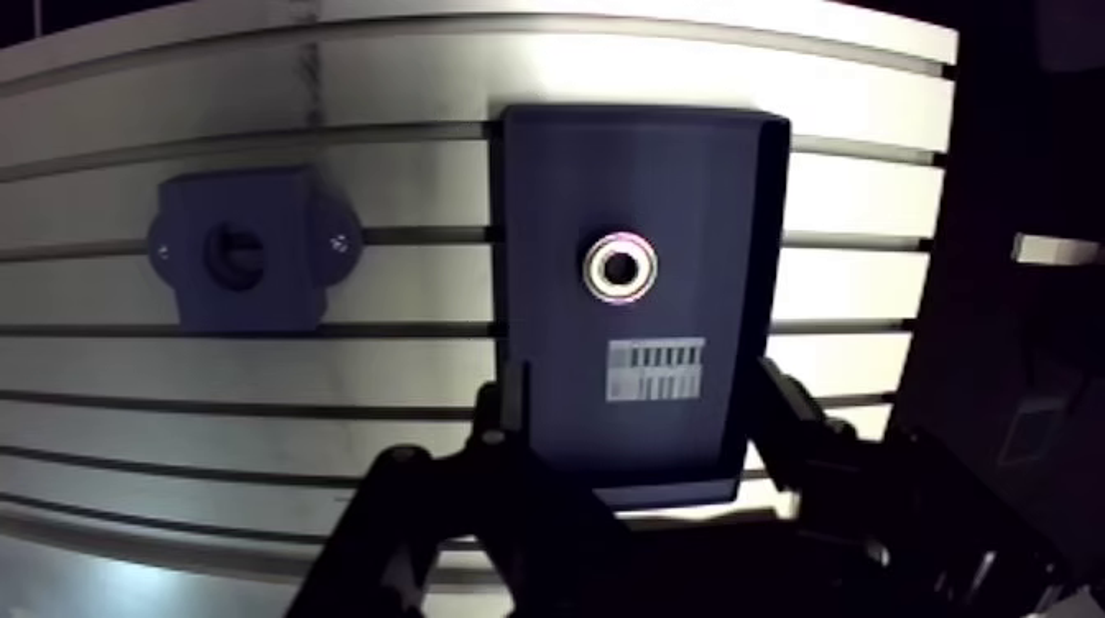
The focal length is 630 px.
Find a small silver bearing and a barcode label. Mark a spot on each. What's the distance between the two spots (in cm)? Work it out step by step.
Small silver bearing: at (619, 262), depth ≈ 29.7 cm
Barcode label: at (653, 365), depth ≈ 32.2 cm
Gap across the image ≈ 5.6 cm
Depth gap = 32.2 − 29.7 = 2.5 cm
Straight-line distance = √(gap across the image² + depth gap²) = √(5.6² + 2.5²) = 6.1 cm
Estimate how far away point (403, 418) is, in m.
0.340
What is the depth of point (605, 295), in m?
0.293
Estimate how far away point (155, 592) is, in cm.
38.3
